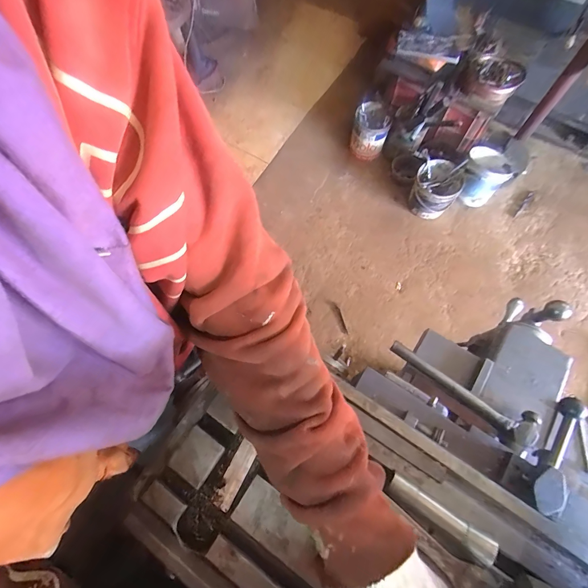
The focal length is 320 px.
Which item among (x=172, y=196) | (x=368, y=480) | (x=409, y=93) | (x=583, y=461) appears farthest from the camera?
(x=409, y=93)

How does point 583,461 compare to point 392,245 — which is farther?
point 392,245

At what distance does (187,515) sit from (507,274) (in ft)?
4.666

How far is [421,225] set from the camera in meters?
1.433

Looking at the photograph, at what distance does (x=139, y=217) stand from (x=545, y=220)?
5.504 feet

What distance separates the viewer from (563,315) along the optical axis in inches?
22.28

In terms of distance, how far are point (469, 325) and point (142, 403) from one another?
4.252ft

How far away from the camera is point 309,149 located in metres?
1.683

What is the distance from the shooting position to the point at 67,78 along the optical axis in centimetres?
13.2

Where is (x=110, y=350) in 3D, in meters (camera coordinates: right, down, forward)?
(-0.117, 0.036, 0.207)

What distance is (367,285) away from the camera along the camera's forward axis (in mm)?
1357

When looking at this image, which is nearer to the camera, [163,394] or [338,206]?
[163,394]

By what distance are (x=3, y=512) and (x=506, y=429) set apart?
1.898 ft

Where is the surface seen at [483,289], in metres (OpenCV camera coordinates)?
(0.766, -0.020, 1.314)

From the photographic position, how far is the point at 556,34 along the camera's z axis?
4.006 feet

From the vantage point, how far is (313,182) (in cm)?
150.7

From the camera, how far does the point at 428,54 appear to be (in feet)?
4.146

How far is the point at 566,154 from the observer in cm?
143.0

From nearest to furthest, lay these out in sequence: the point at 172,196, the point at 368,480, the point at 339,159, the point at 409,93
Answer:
the point at 172,196 < the point at 368,480 < the point at 409,93 < the point at 339,159

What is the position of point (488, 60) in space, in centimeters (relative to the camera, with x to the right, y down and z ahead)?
(69.6, -83.7, 116.7)

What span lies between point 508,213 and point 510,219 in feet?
0.121

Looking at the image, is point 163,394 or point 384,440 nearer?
point 163,394

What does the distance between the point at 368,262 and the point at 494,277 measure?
0.514m
